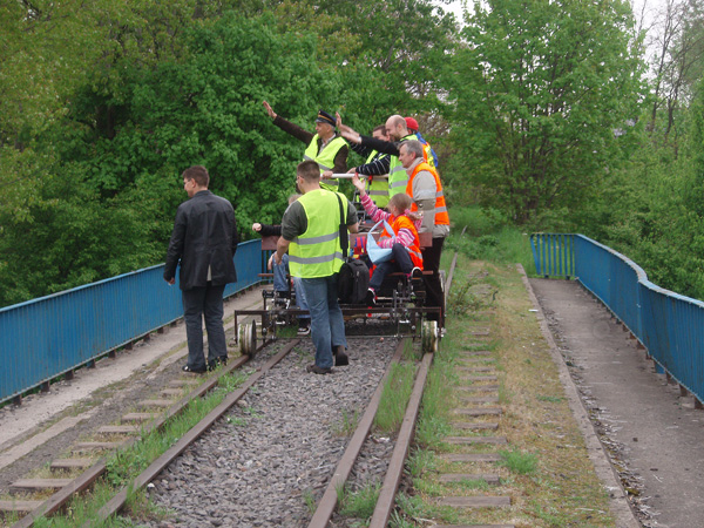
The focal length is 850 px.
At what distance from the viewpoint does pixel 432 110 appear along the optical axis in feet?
146

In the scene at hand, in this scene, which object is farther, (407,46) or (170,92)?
(407,46)

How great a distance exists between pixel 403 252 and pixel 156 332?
5.34 m

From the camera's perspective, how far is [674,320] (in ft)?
33.4

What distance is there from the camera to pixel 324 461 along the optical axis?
6.76m

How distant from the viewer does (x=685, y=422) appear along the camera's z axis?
8.89 m

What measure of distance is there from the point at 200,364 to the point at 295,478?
12.3 ft

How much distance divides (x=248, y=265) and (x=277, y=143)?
320 cm

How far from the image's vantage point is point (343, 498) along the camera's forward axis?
5.84m

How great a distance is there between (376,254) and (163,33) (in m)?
15.3

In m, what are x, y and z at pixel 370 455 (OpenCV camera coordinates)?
(0.15, 1.55, 6.84)

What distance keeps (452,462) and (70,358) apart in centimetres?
606

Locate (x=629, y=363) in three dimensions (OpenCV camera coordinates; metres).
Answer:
(4.00, 1.43, 12.19)

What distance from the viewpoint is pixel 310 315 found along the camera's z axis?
983 centimetres

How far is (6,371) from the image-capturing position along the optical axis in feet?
30.8

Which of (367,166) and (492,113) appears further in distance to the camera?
(492,113)

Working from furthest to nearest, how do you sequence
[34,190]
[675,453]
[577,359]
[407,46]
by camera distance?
[407,46], [34,190], [577,359], [675,453]

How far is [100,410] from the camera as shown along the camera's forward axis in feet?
29.5

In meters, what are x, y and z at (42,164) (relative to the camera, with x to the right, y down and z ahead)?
(-6.51, -2.09, 17.78)

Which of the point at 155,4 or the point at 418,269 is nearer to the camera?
the point at 418,269

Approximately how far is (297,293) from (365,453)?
4203 mm

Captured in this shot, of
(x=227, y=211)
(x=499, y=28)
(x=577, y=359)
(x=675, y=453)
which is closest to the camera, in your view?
(x=675, y=453)

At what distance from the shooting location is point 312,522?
530 centimetres
